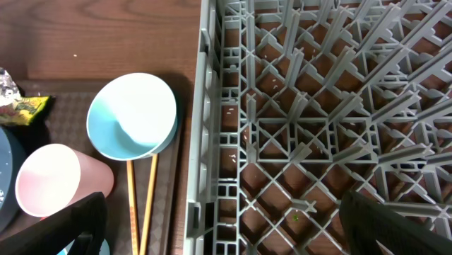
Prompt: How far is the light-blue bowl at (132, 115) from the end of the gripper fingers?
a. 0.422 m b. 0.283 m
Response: b. 0.283 m

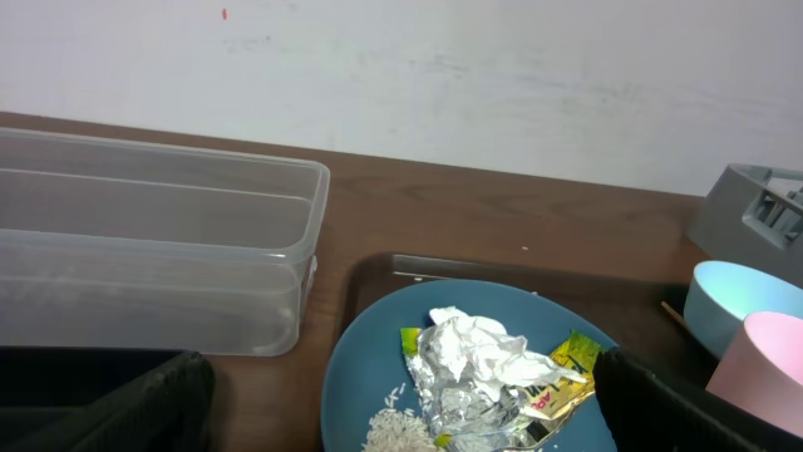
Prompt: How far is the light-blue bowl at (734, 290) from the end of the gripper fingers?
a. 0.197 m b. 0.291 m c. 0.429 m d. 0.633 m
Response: c. 0.429 m

